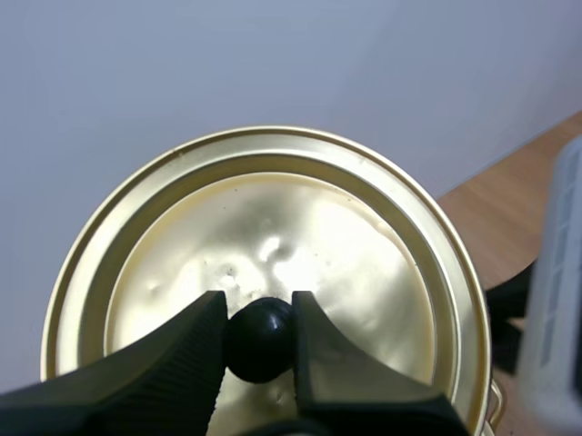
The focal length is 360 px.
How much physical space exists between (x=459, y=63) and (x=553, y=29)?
6.03 inches

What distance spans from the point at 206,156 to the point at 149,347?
87mm

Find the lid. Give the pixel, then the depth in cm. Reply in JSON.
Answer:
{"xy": [274, 218], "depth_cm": 15.3}

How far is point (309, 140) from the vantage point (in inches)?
5.83

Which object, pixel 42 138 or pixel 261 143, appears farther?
pixel 42 138

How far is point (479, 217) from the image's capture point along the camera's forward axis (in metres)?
0.507

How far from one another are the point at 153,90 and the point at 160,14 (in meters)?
0.050

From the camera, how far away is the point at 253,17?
0.254 meters

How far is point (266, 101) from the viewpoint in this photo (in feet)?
0.988

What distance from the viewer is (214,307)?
4.39 inches

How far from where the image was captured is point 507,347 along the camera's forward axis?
8.00 inches

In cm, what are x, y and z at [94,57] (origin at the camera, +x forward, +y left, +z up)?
(22.2, 12.9, 10.1)

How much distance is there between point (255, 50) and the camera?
0.883 ft

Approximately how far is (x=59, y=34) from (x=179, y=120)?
0.293 ft

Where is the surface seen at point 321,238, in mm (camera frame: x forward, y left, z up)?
(152, -10, -9)

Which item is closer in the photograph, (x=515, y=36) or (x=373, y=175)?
(x=373, y=175)

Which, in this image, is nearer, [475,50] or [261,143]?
[261,143]

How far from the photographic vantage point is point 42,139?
0.236 meters
